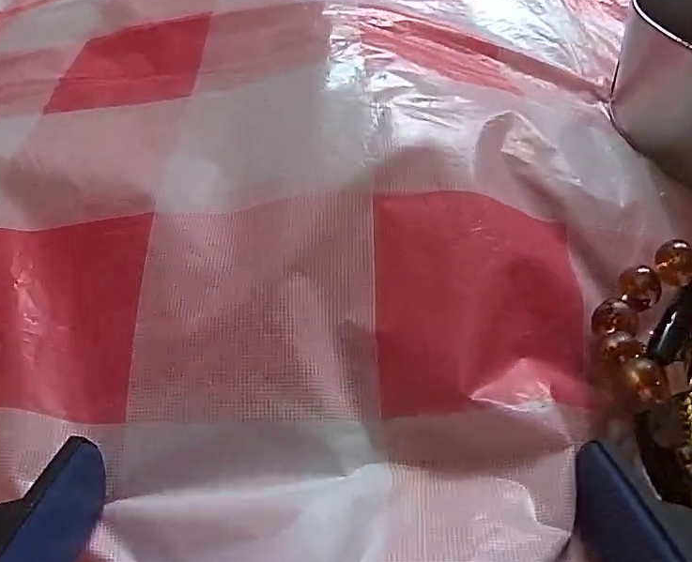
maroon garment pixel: not in this picture
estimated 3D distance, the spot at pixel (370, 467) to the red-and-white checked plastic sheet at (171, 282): 6.6 cm
